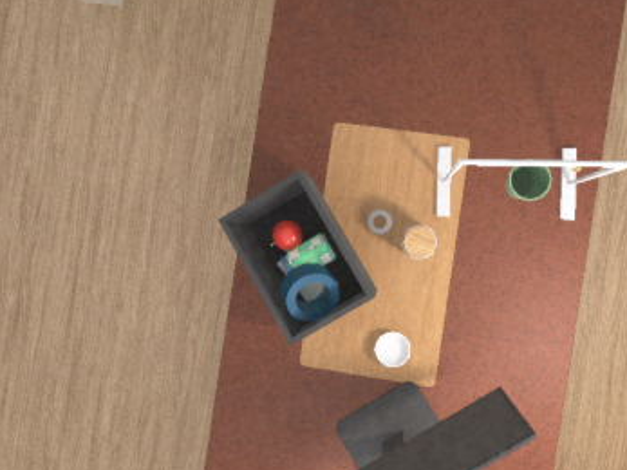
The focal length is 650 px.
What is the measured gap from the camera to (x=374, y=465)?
4.375 ft

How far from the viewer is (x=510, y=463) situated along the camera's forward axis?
1479mm

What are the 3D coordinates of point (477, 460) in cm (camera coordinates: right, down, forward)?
(26.6, 36.3, 104.4)

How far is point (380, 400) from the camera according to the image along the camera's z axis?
1.505 m

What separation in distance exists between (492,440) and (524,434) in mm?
74

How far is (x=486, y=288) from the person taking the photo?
149.0 centimetres

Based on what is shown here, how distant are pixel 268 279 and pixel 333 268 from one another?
185mm

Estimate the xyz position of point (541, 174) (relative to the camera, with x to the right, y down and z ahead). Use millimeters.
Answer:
(408, -108, 1156)

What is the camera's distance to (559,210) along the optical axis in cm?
147.3

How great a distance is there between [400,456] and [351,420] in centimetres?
23.6

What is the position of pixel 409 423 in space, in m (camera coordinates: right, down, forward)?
(0.222, 0.437, 1.497)

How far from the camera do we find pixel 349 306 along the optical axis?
1306mm

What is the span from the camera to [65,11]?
90.31 inches

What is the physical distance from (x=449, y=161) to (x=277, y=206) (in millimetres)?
414

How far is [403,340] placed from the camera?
1.497 m

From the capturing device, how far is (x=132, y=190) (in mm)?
2257
